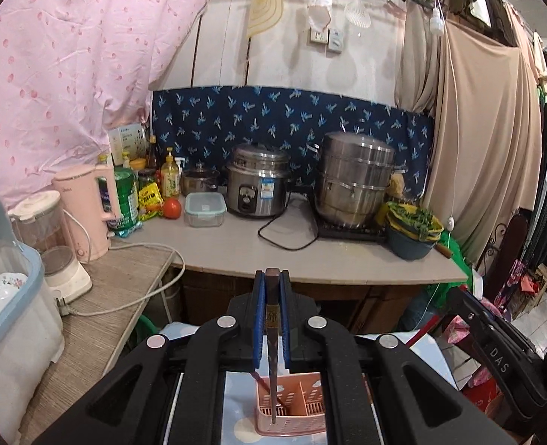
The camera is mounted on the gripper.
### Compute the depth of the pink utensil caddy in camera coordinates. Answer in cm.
Looks like 29.2 centimetres.

